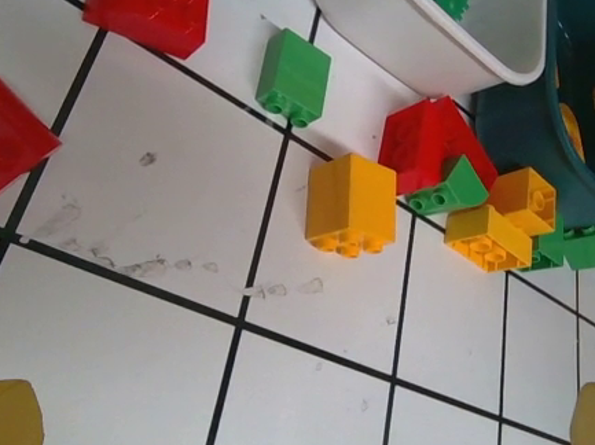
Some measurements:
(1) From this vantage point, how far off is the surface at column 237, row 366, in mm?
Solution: 234
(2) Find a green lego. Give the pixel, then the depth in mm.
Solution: column 294, row 77, 268 millimetres
